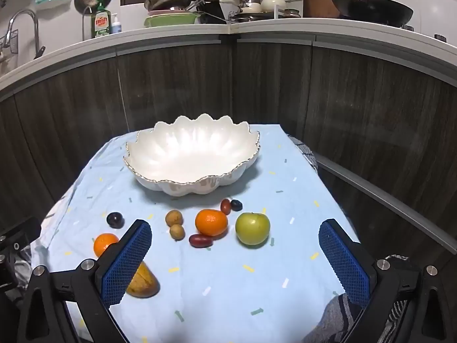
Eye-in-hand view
To fit around the green apple, the fingers should spread 4.6 centimeters.
The straight-line distance between the pale blue cloth located at (282, 184) and the white scalloped bowl located at (186, 156) is 23.2 centimeters.
The camera is separated from the green apple by 25.5 centimeters.
The white scalloped bowl sits 47.5 centimeters from the camera.
